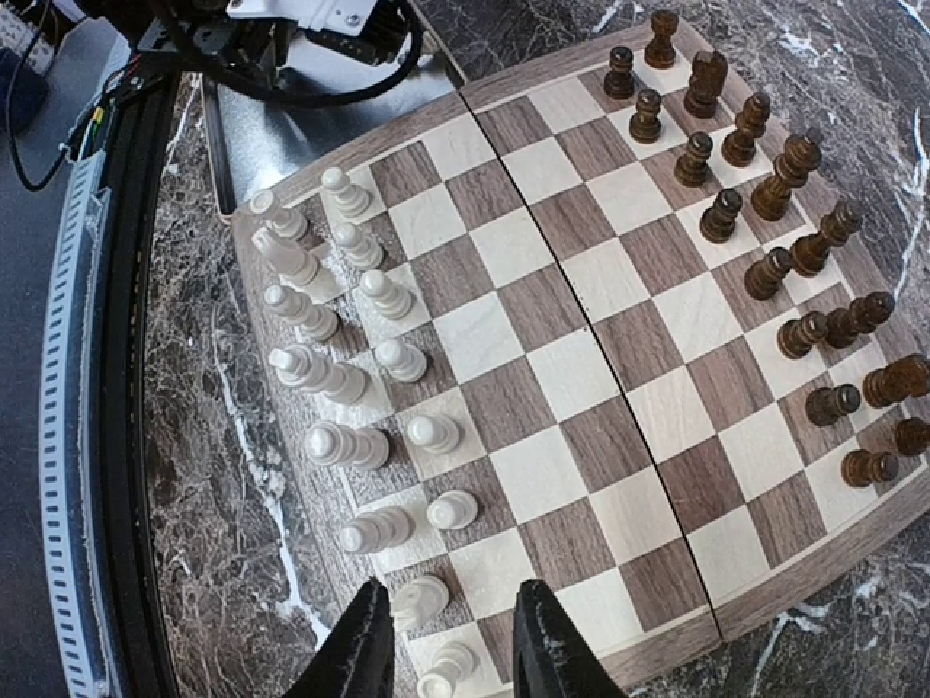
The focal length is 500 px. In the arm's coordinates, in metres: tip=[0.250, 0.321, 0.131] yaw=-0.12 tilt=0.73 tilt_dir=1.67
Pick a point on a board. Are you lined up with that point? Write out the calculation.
Board: pixel (574, 298)
Spot straight below the gripper: (501, 544)
Gap right in the image ≈ 0.033 m
Gap up in the image ≈ 0.098 m
Image right, in the arm's axes = (cos(yaw), sin(yaw)) = (cos(-0.12), sin(-0.12)) = (0.993, -0.120)
Image up, in the arm's axes = (-sin(yaw), cos(yaw)) = (0.120, 0.993)
Move = gap right × image right + gap up × image up = 0.033 × (0.993, -0.120) + 0.098 × (0.120, 0.993) = (0.045, 0.093) m
New position = tip + move = (0.250, 0.321) + (0.045, 0.093) = (0.295, 0.414) m
Length of the move = √(0.045² + 0.093²) = 0.103 m
Lined up (within 0.02 m)? 0.103 ≥ 0.02, so no
